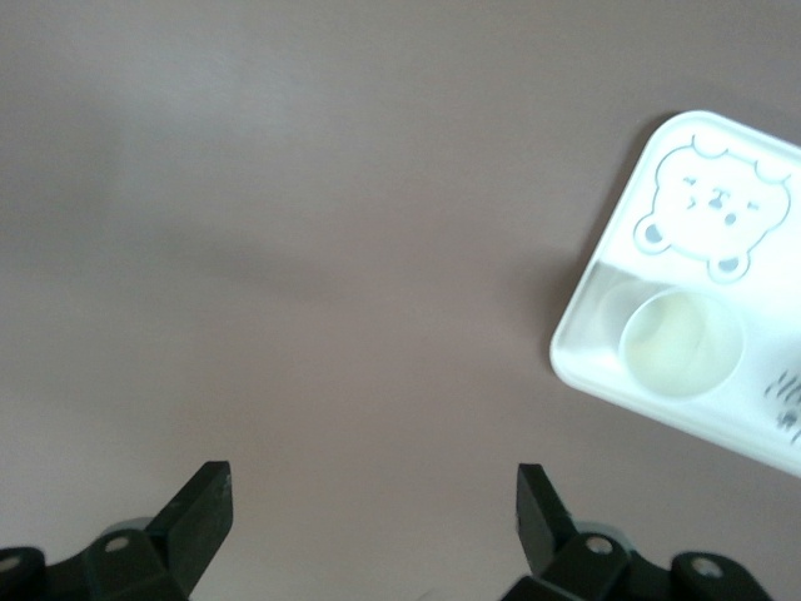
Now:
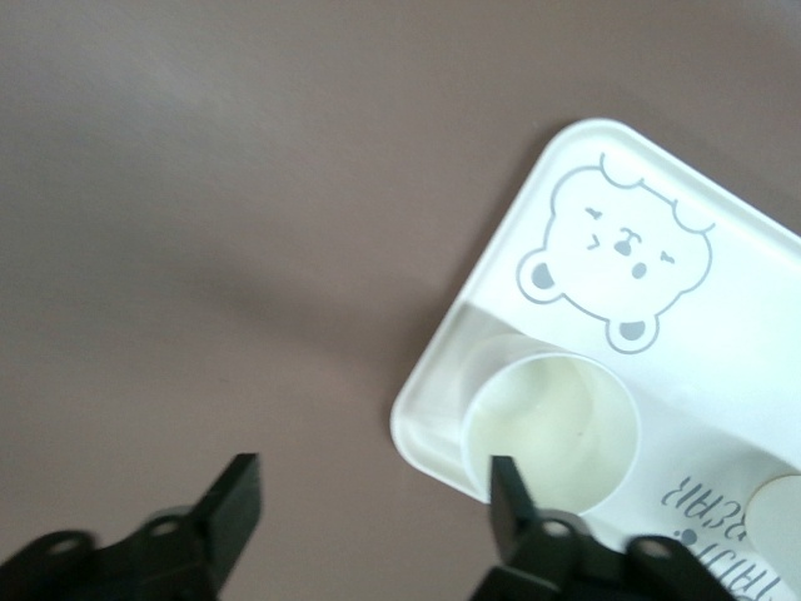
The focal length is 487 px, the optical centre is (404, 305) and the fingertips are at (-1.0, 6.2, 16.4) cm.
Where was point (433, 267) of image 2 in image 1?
[567, 239]
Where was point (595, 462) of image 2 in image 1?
[712, 361]
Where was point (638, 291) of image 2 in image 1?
[731, 234]
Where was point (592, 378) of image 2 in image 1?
[704, 305]
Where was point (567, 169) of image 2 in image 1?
[666, 151]
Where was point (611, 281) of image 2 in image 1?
[708, 229]
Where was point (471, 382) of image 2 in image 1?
[611, 318]
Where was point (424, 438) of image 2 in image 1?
[577, 364]
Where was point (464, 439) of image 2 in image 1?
[621, 360]
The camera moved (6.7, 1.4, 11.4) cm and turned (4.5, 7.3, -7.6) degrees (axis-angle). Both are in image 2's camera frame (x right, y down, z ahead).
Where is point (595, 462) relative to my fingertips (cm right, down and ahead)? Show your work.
Same point in image 1: (712, 361)
Lens distortion: small
Corrected for the turn = (712, 361) rotated by (-4.5, -7.3, 7.6) degrees = (623, 429)
Disparity in y = 429 − 462 = -33 px
Pixels from centre = 429 − 305 = 124 px
Depth = (focal length × move down − pixels from centre × move ahead) / disparity = (487 × 1.4 − 124 × 11.4) / (-33) = (681.8 − 1413.6) / (-33) = -731.8 / (-33) = 22.2 cm
Right of the camera = (x − centre x) × depth / focal length = (595 − 404) × 22.2 / 487 = 8.7 cm
Down from the camera = (y − centre y) × depth / focal length = (462 − 305) × 22.2 / 487 = 7.2 cm
Offset = (right, down, depth) − fingertips = (8.7, 7.2, 22.2) − (-1.0, 6.2, 16.4) = (9.7, 1.0, 5.8) cm
If I closed now, would that point be between the fingertips? no
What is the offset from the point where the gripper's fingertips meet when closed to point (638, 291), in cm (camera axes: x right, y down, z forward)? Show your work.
Same point in image 1: (731, 234)
Lens distortion: small
Corrected for the turn = (731, 234) rotated by (-4.5, -7.3, 7.6) degrees = (650, 313)
Disparity in y = 313 − 291 = 22 px
Pixels from centre = 313 − 305 = 8 px
Depth = (focal length × move down − pixels from centre × move ahead) / disparity = (487 × 1.4 − 8 × 11.4) / 22 = (681.8 − 91.2) / 22 = 590.6 / 22 = 26.8 cm
Right of the camera ≈ 13.1 cm
Down from the camera ≈ -0.8 cm
Offset = (right, down, depth) − fingertips = (13.1, -0.8, 26.8) − (-1.0, 6.2, 16.4) = (14.1, -7.0, 10.4) cm
If I closed now, would that point be between the fingertips? no
